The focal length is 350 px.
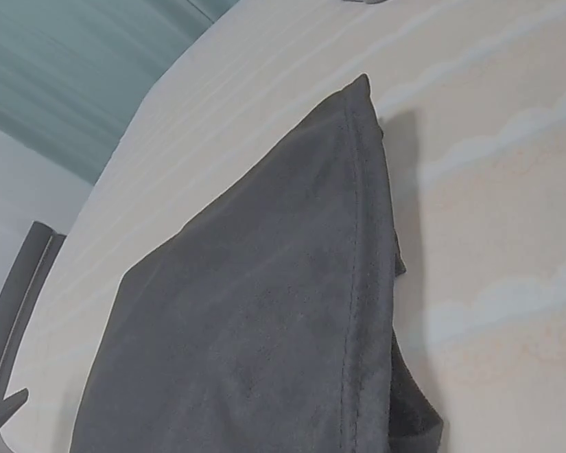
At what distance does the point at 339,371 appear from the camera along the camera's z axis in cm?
11.5

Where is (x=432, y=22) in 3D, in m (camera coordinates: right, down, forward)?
(0.104, -0.152, 0.235)

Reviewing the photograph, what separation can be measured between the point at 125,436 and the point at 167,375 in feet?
0.194

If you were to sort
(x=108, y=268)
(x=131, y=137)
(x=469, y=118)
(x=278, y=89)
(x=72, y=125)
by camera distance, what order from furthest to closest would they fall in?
(x=72, y=125), (x=131, y=137), (x=108, y=268), (x=278, y=89), (x=469, y=118)

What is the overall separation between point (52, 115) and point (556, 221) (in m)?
2.570

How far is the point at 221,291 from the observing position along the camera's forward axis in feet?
0.645

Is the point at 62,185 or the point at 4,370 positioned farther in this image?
the point at 62,185

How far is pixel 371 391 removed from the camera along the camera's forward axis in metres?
0.102

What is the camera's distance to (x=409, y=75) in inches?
8.51

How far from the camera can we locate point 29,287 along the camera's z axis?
2.034m

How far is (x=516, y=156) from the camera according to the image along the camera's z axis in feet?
0.435

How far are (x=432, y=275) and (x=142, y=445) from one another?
0.611ft

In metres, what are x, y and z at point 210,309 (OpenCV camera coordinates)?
(-0.041, 0.046, 0.194)

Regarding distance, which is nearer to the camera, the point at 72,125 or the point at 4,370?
the point at 4,370

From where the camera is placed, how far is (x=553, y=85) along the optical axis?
0.450ft

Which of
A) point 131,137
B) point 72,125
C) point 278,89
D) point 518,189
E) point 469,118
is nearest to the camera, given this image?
point 518,189

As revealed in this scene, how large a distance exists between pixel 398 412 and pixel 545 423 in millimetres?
47

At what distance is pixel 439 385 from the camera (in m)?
0.105

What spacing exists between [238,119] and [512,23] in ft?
0.927

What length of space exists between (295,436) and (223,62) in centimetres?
67.9

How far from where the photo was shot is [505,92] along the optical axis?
0.510 feet

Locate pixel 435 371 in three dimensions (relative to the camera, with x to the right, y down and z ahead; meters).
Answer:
(0.053, 0.049, 0.109)

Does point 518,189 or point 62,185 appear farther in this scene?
point 62,185
